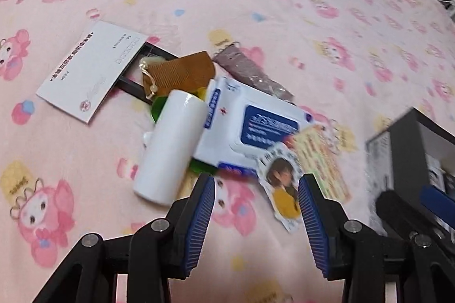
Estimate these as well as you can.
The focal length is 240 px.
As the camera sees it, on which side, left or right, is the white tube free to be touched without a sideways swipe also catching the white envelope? Right
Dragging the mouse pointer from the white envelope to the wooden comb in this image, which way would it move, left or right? Right
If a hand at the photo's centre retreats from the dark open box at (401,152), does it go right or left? Left
